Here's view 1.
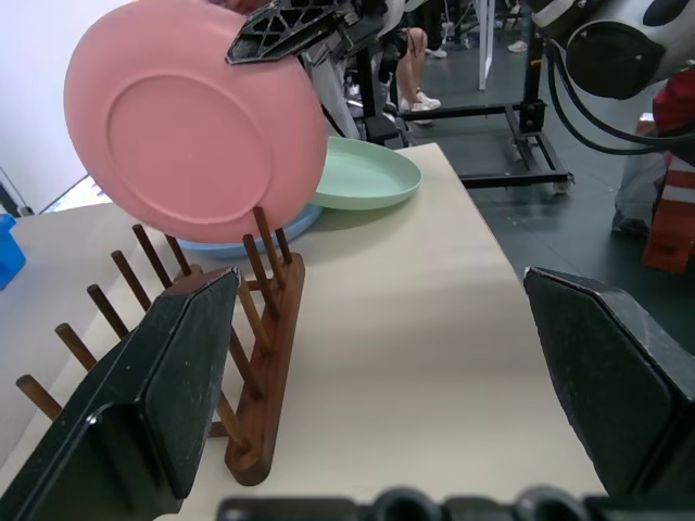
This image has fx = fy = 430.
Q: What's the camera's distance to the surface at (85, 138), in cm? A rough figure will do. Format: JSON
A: {"answer_cm": 32}
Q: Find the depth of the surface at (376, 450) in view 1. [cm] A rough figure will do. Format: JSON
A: {"answer_cm": 25}
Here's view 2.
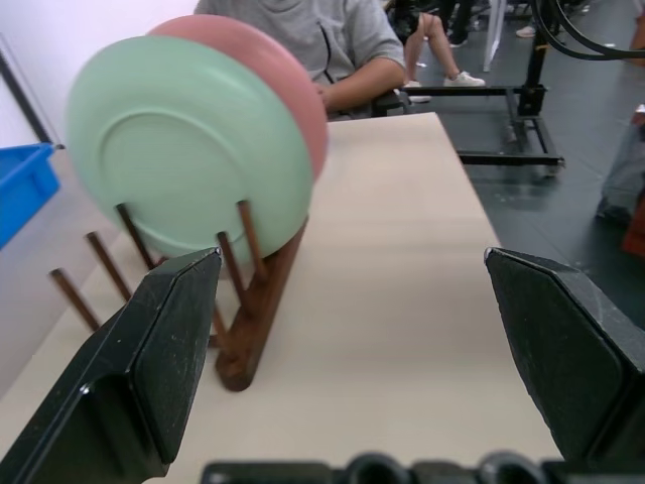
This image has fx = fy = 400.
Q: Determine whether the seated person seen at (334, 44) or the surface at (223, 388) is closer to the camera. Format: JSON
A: {"answer": "surface at (223, 388)"}
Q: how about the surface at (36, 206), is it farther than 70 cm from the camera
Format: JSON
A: {"answer": false}
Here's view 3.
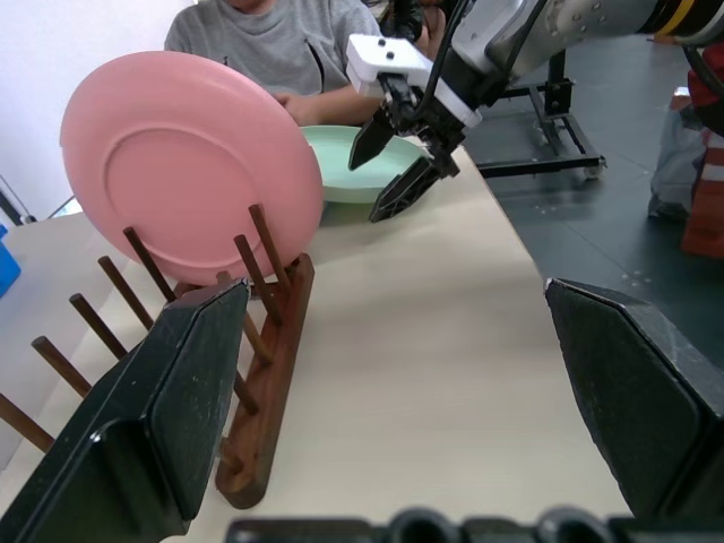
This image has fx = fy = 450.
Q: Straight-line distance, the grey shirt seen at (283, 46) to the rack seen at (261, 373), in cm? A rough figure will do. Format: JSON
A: {"answer_cm": 80}
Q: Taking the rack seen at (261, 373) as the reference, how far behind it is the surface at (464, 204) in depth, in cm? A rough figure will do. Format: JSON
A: {"answer_cm": 14}
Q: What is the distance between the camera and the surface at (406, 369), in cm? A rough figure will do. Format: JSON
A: {"answer_cm": 29}
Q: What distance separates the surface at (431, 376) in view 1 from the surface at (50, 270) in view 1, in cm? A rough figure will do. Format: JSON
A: {"answer_cm": 46}
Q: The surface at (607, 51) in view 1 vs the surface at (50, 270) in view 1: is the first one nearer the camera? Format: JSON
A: {"answer": true}
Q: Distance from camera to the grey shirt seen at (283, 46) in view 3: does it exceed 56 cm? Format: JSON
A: {"answer": true}
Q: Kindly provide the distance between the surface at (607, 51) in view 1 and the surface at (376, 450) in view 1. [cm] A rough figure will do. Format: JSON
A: {"answer_cm": 31}
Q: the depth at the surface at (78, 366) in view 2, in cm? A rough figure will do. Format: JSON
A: {"answer_cm": 6}
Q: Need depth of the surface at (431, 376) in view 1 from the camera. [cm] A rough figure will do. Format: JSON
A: {"answer_cm": 29}
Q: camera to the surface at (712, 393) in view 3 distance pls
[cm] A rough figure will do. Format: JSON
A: {"answer_cm": 6}
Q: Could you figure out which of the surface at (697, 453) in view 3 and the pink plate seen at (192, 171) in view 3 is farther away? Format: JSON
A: {"answer": "pink plate seen at (192, 171) in view 3"}
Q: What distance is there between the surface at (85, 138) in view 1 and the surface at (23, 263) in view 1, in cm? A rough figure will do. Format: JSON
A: {"answer_cm": 29}
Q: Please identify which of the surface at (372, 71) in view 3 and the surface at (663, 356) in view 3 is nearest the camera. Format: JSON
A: {"answer": "surface at (663, 356) in view 3"}
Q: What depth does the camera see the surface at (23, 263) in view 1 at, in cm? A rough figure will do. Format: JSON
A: {"answer_cm": 52}
